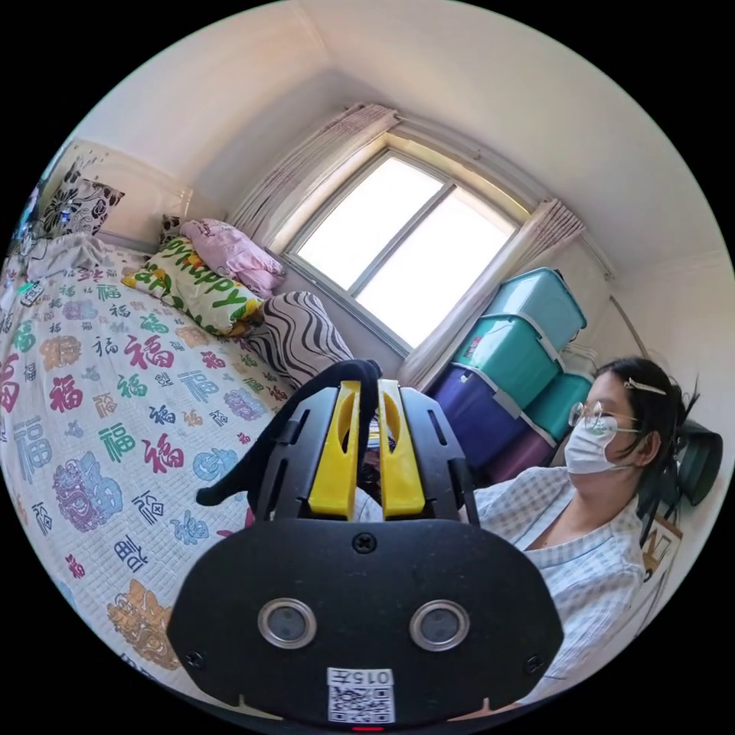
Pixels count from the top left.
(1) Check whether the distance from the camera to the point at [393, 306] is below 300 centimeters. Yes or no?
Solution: yes
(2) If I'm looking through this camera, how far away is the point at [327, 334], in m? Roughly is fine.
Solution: 1.40 meters
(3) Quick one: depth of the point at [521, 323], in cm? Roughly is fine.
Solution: 92 centimeters
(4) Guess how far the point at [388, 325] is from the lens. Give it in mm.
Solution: 2042 millimeters
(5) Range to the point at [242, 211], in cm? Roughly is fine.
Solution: 168 centimeters
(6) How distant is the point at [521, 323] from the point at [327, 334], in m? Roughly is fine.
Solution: 1.17 meters
